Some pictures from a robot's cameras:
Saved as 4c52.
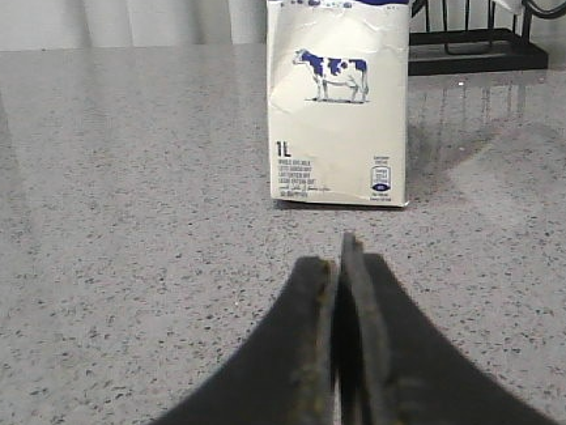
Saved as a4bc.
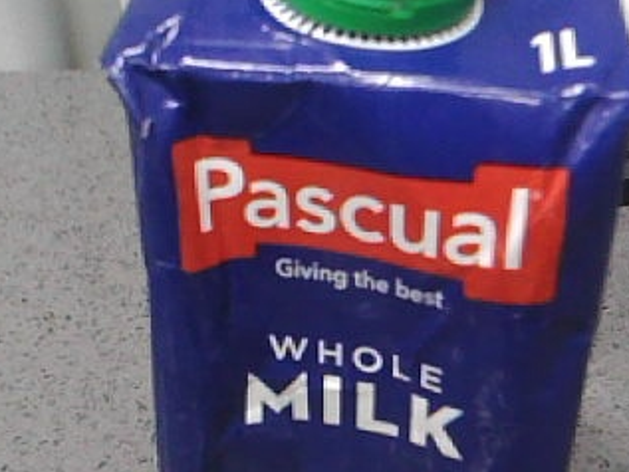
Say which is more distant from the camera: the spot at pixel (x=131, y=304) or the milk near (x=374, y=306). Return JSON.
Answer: {"answer": "spot at pixel (x=131, y=304)"}
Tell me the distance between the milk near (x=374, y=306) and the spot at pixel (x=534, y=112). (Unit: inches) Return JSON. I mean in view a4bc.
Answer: {"answer_in": 1.5}
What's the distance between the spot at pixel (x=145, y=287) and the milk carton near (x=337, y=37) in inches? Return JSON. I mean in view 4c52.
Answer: {"answer_in": 5.8}
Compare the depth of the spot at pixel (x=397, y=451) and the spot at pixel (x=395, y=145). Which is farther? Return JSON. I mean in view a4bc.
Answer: {"answer": "spot at pixel (x=397, y=451)"}
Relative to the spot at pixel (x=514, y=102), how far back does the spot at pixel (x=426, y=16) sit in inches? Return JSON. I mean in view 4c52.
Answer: {"answer_in": 7.6}
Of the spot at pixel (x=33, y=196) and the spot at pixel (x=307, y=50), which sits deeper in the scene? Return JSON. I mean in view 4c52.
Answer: {"answer": "spot at pixel (x=33, y=196)"}
